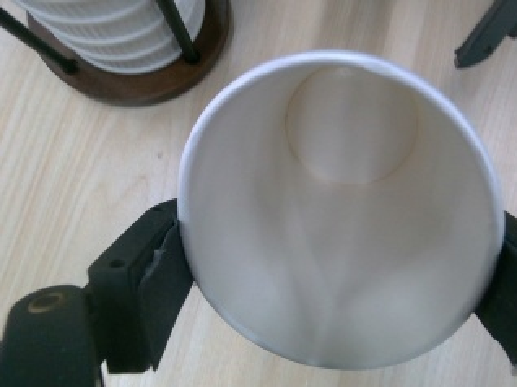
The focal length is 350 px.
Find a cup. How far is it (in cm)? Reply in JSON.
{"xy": [342, 212], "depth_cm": 14.2}
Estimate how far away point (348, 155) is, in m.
0.161
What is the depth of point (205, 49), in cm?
19.0
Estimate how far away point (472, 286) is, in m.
0.081
